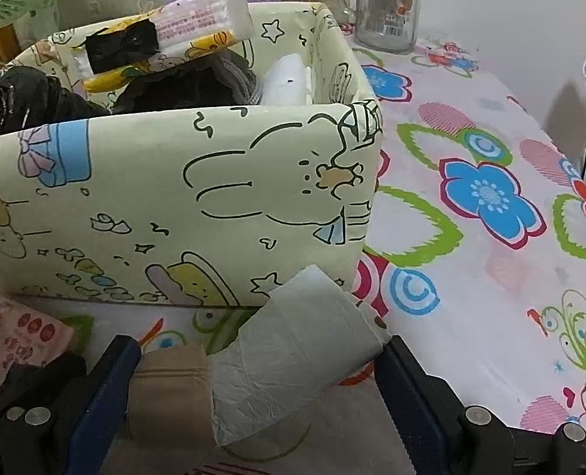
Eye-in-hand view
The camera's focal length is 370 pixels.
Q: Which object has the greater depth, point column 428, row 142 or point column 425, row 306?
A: Point column 428, row 142
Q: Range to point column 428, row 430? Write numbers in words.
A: Seventy-two millimetres
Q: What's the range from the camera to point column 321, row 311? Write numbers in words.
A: One hundred ten millimetres
